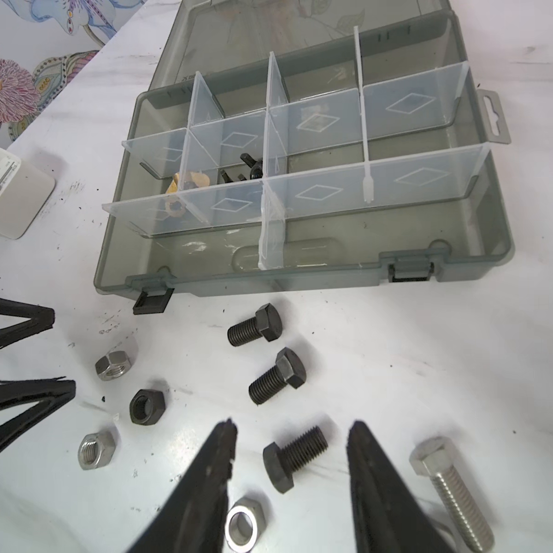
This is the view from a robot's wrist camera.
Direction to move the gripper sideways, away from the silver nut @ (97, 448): right.
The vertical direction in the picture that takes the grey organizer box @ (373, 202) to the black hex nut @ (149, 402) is down.
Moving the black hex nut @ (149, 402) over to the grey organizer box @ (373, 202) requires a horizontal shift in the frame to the right.
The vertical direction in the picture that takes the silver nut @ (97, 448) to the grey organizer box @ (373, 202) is up.
